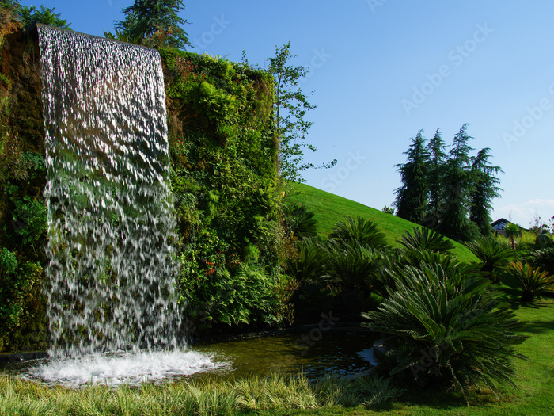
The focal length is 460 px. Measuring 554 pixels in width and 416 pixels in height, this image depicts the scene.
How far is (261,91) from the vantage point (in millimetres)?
11334

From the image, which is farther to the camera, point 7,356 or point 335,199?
point 335,199

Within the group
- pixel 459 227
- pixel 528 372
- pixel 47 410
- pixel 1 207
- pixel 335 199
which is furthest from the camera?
pixel 459 227

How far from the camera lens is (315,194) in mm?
26849

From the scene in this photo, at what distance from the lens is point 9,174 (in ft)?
23.4

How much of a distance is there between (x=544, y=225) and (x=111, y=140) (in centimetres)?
3965

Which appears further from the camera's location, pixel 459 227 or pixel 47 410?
pixel 459 227

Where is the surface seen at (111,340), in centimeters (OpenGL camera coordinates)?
(-293, -234, -779)

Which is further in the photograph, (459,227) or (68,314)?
(459,227)

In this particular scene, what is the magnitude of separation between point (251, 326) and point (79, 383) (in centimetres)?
405

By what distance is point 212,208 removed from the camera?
9421mm

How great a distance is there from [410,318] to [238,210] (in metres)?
5.20

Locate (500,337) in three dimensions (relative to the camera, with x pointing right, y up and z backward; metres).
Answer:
(2.37, -1.38, -5.12)

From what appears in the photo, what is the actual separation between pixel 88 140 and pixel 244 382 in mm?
5466

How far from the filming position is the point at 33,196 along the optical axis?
24.2 ft

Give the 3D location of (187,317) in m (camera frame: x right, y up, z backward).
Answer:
(-1.73, -2.09, -8.58)

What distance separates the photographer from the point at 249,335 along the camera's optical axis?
29.7 feet

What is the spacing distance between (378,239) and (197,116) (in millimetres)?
6507

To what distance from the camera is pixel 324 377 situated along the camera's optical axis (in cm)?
600

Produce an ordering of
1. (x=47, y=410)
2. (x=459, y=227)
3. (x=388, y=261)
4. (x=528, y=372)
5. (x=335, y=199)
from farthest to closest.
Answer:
(x=459, y=227), (x=335, y=199), (x=388, y=261), (x=528, y=372), (x=47, y=410)

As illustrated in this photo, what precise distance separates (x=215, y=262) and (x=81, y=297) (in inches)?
104

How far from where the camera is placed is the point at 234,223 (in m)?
9.73

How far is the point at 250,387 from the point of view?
4977mm
